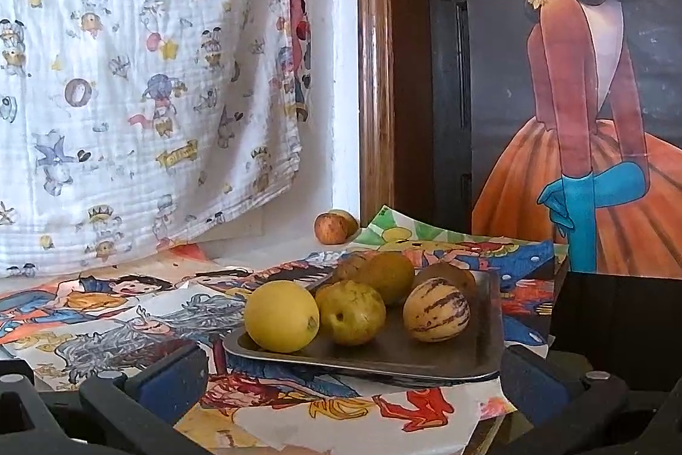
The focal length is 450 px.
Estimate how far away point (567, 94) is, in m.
0.88
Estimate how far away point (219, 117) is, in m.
0.62
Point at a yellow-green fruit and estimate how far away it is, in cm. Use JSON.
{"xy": [352, 311], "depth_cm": 32.4}
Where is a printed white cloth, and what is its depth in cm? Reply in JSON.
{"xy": [77, 34], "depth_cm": 41.9}
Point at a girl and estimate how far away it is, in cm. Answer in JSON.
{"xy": [591, 95], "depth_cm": 84.9}
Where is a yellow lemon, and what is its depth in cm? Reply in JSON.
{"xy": [282, 316], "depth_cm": 31.6}
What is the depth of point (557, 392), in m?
0.09
